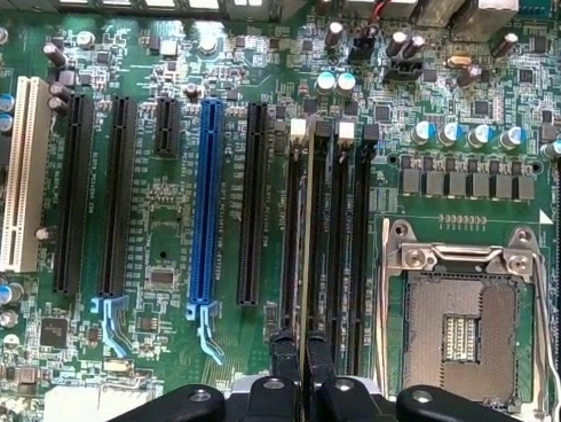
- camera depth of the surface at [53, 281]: 19 cm
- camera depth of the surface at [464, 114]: 21 cm
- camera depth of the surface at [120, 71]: 21 cm
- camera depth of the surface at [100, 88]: 21 cm
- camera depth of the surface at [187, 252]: 20 cm
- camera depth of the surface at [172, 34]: 21 cm
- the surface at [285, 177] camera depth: 21 cm
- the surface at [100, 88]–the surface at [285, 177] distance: 10 cm
